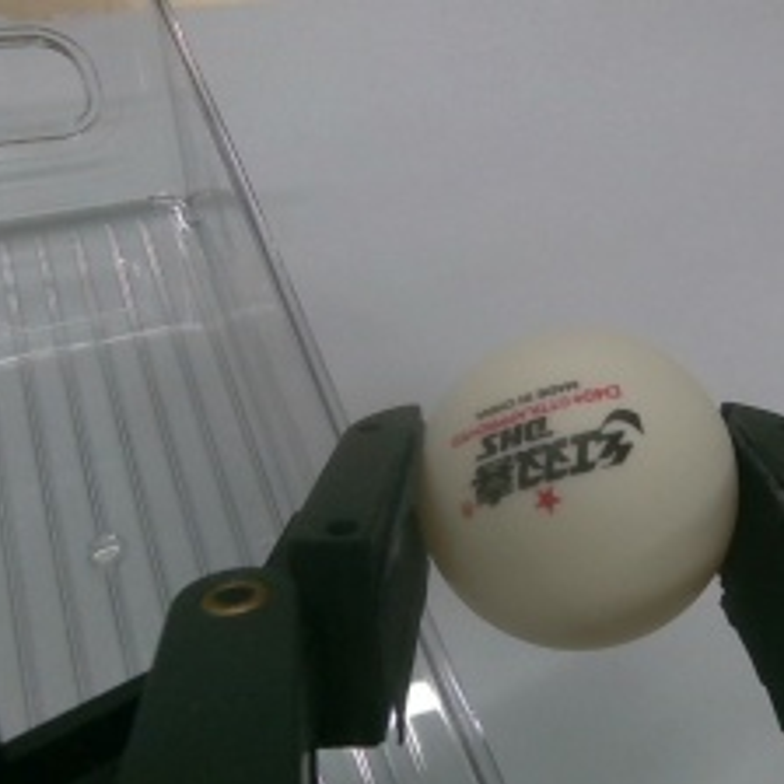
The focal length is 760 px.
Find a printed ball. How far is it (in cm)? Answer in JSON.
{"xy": [572, 488], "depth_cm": 7.2}
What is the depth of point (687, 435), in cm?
7.3
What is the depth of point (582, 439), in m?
0.070
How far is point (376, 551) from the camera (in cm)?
7.3
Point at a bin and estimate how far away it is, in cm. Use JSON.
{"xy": [19, 456], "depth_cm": 19.5}
